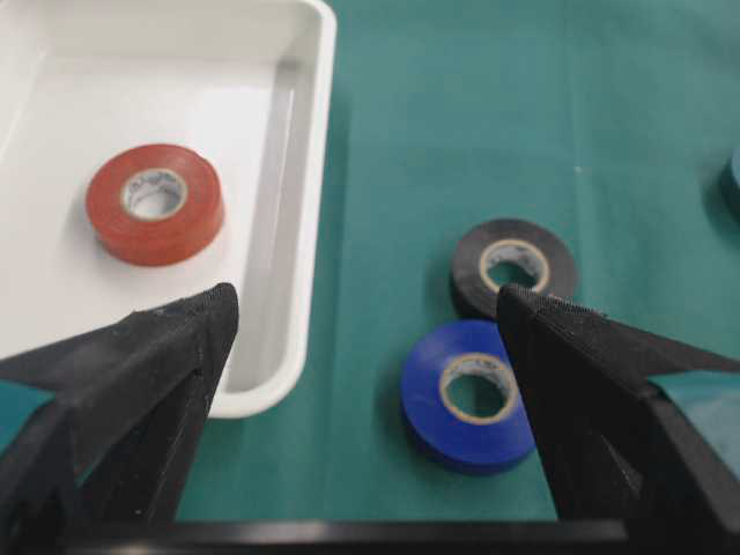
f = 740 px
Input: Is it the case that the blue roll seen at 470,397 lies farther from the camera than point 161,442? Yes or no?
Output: yes
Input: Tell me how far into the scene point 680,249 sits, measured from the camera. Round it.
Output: 17 in
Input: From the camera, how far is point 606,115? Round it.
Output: 19 in
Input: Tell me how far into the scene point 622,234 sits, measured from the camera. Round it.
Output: 17 in
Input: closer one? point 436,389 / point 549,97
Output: point 436,389
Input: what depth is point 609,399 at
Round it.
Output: 4 in
